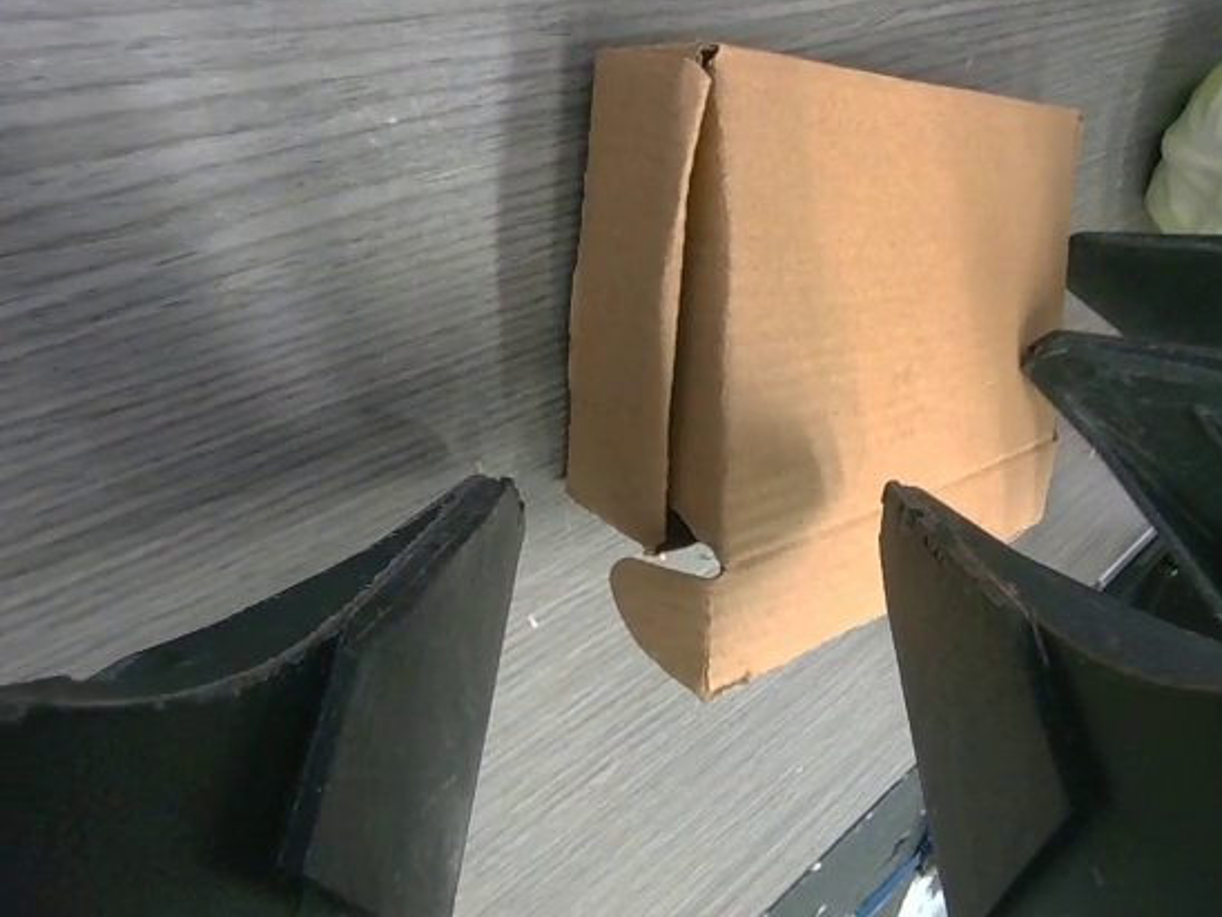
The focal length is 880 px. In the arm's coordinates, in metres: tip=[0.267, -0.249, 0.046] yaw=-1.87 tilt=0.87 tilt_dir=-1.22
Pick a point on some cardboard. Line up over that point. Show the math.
Cardboard: at (819, 271)
Going straight down, the gripper lands at: (696, 493)
Gap right in the image: about 0.025 m
Gap up in the image: about 0.035 m
Image right, in the arm's axes = (cos(yaw), sin(yaw)) = (cos(-1.87), sin(-1.87)) = (-0.295, -0.956)
Image up, in the arm's axes = (-sin(yaw), cos(yaw)) = (0.956, -0.295)
Move = gap right * image right + gap up * image up = 0.025 * (-0.295, -0.956) + 0.035 * (0.956, -0.295) = (0.026, -0.034) m
Target = tip + move = (0.267, -0.249) + (0.026, -0.034) = (0.293, -0.283) m
Distance to move = sqrt(0.026^2 + (-0.034)^2) = 0.043 m
Lined up before the move (within 0.02 m)? 0.043 >= 0.02, so no
